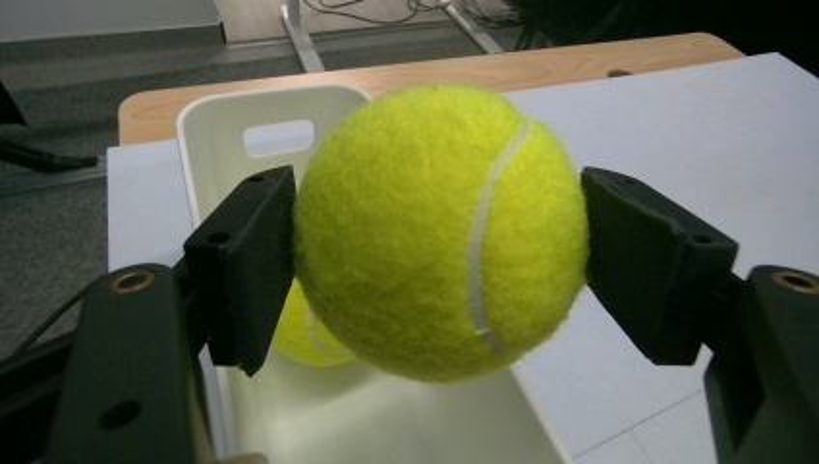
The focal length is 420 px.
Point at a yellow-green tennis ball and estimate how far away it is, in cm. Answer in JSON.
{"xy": [439, 227], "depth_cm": 8.0}
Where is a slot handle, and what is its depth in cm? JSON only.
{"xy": [279, 138], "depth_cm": 33.8}
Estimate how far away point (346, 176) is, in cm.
8.7
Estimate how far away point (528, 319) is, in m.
0.09
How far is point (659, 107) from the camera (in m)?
0.45
